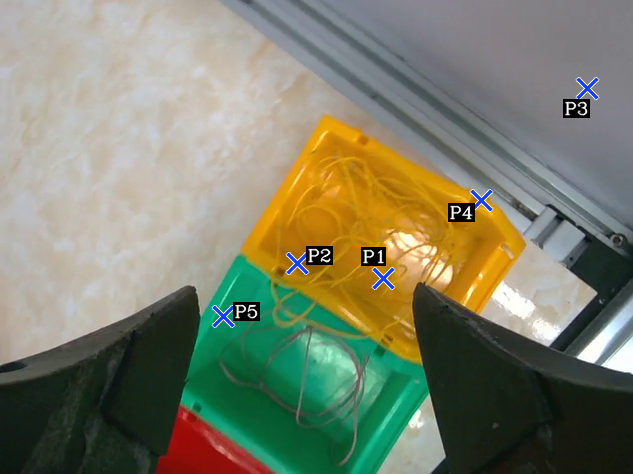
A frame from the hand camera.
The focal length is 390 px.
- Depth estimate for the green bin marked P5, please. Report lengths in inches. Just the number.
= 12.1
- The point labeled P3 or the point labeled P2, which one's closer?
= point labeled P3
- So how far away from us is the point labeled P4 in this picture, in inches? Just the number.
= 10.2
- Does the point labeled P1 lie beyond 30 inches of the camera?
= no
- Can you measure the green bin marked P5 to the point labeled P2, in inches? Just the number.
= 2.9
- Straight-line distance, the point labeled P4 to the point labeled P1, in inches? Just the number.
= 4.5
